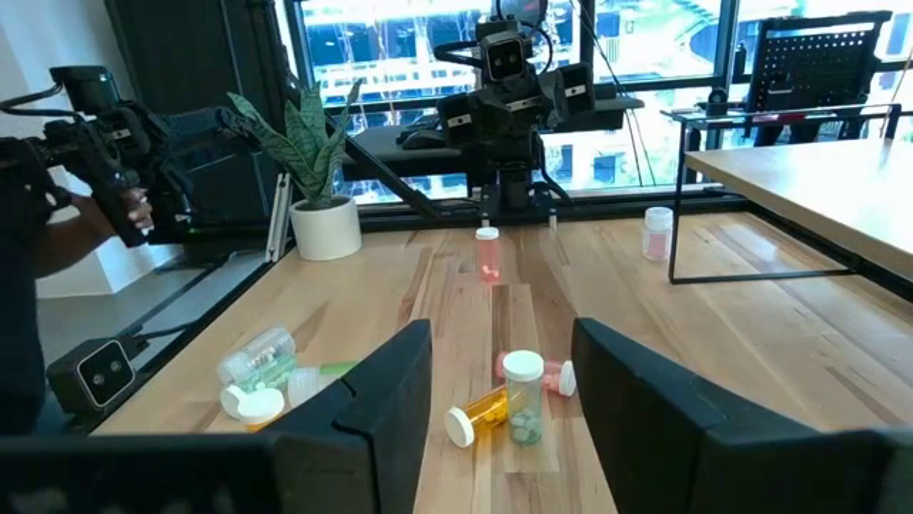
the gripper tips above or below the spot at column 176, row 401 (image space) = above
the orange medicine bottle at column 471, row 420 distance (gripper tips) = 23.3 cm
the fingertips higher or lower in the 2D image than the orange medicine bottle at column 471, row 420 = higher
